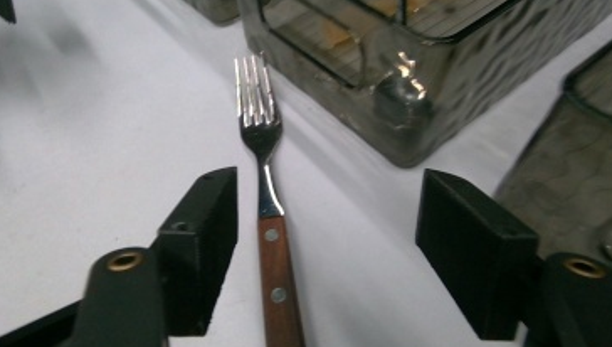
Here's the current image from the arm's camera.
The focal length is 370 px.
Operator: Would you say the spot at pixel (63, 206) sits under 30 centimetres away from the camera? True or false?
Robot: True
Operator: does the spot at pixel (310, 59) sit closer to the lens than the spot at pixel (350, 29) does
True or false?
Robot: False
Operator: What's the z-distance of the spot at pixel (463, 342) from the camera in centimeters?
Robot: Approximately 14.0 centimetres
